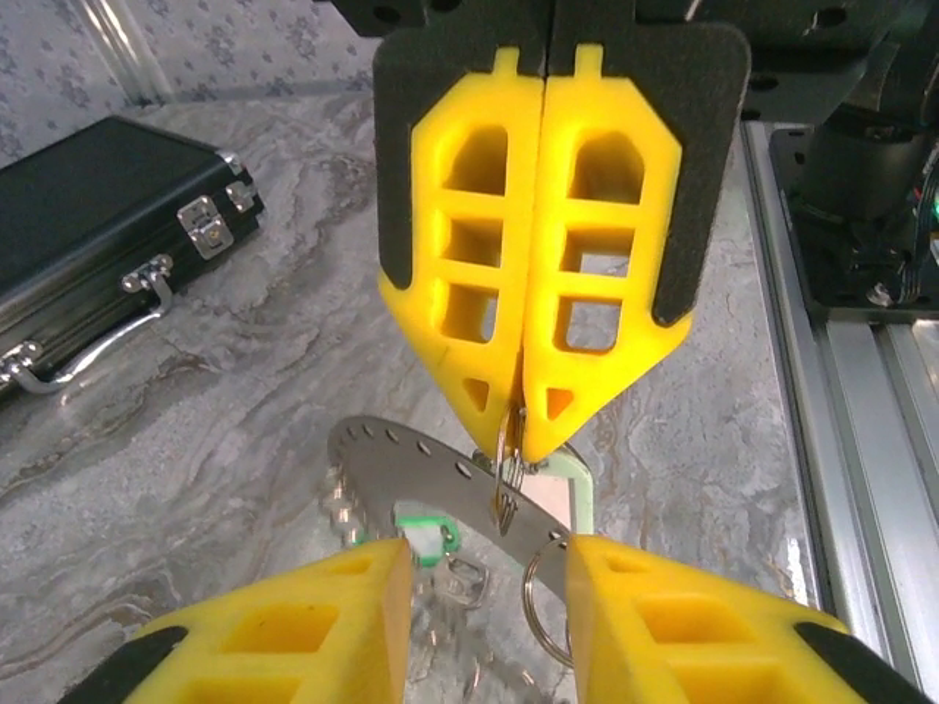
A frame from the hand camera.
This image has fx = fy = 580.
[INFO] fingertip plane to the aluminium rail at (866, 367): 0.196 meters
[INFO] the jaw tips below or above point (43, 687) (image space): above
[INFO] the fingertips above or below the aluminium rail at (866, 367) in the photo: below
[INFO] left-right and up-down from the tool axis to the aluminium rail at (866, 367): 0.198 meters to the right, then 0.062 meters down
